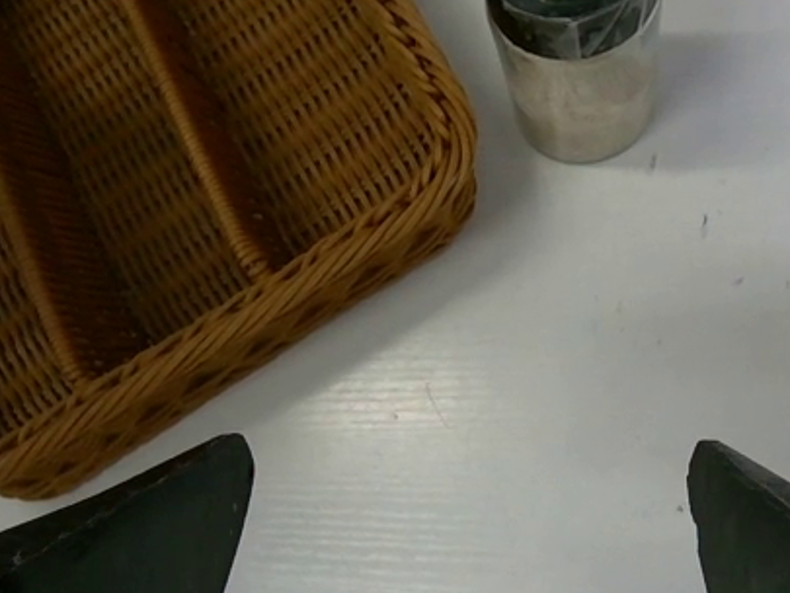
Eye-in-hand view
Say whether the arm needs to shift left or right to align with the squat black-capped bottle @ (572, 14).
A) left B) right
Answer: B
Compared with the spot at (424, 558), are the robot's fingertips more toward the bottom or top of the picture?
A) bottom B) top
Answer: B
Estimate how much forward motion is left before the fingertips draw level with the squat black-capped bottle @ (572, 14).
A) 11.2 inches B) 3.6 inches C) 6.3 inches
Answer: C
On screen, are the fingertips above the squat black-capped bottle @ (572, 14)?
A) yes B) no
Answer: B
